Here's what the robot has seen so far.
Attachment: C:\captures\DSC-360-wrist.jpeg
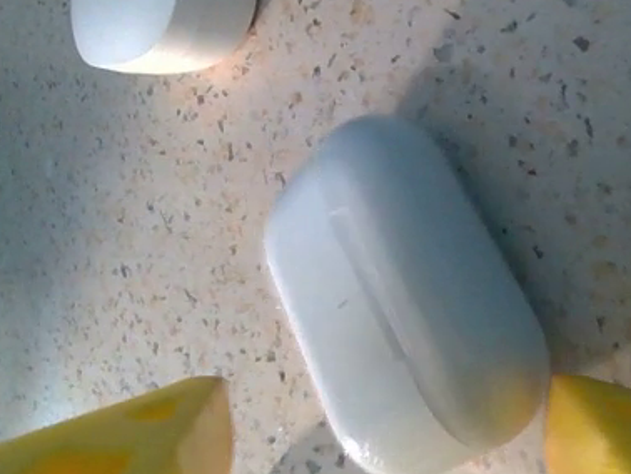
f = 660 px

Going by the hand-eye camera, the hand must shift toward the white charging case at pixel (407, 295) up.
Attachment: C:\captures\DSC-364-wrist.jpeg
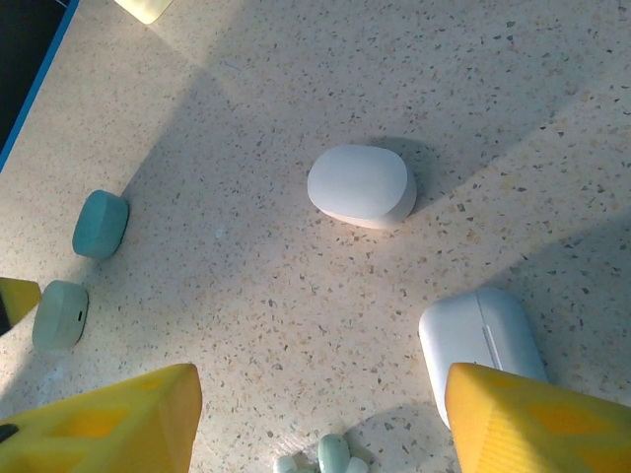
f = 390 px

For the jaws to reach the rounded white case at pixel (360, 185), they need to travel 20 millimeters right, 10 millimeters up and 122 millimeters forward.
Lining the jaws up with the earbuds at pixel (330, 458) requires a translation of 5 millimeters right and 102 millimeters down.
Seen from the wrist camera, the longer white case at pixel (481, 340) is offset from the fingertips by 65 millimeters right.
